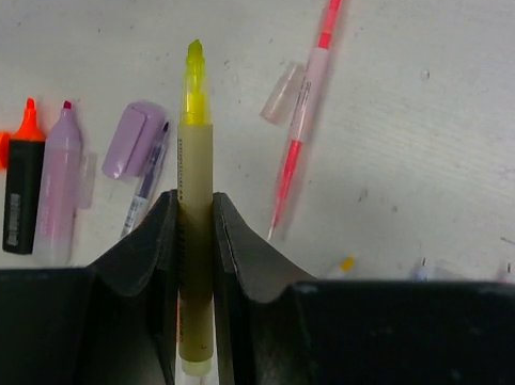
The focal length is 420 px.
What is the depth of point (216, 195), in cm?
13.4
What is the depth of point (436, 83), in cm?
19.7
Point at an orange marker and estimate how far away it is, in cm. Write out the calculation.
Pixel: (27, 142)
Opposite edges: (16, 253), (31, 98)
Size in pixels = √((31 - 16)² + (253 - 98)²) = 156 px
Actual size ≈ 10.0 cm
Depth = focal length × actual size / size in pixels = 420 × 10.0 / 156 = 26.9 cm
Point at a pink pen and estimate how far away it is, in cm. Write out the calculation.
Pixel: (58, 198)
Opposite edges: (40, 181), (78, 186)
Size in pixels = √((78 - 40)² + (186 - 181)²) = 38 px
Actual size ≈ 2.4 cm
Depth = focal length × actual size / size in pixels = 420 × 2.4 / 38 = 26.5 cm
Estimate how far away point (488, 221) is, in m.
0.183
